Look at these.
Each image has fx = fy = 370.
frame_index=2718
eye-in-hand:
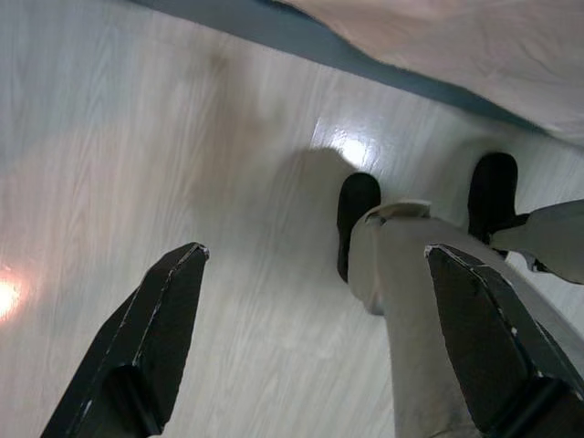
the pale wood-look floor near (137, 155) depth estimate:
0.596 meters.
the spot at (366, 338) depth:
0.649 meters.
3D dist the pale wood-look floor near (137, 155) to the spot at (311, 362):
0.463 meters.
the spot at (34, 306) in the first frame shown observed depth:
0.671 meters.
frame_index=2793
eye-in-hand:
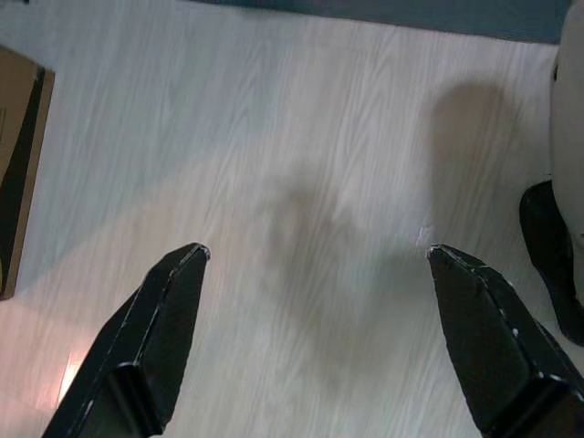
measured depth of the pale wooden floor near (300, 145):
0.492 meters.
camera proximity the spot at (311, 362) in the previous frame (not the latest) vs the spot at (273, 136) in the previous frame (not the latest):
The spot at (273, 136) in the previous frame (not the latest).
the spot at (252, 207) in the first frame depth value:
0.591 meters.
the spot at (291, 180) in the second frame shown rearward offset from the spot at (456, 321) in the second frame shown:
0.401 meters.
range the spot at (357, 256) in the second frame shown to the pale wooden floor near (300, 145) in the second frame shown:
0.163 meters.
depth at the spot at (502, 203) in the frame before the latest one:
0.531 meters.
